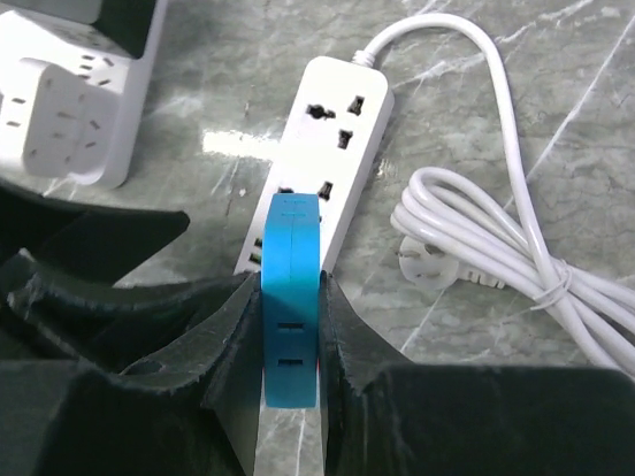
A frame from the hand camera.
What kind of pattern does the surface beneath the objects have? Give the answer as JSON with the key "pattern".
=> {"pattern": "grey marbling with pale veins"}
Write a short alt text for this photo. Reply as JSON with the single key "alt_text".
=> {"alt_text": "A robot gripper holds a blue object above a white power strip with a coiled cord on a grey marbled surface."}
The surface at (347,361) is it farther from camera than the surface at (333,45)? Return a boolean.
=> false
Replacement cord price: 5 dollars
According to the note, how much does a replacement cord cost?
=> 5 dollars
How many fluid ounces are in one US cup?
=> There are 8 US fluid ounces in one US cup.
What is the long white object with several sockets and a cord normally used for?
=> It is used to plug several electrical devices into one power source.
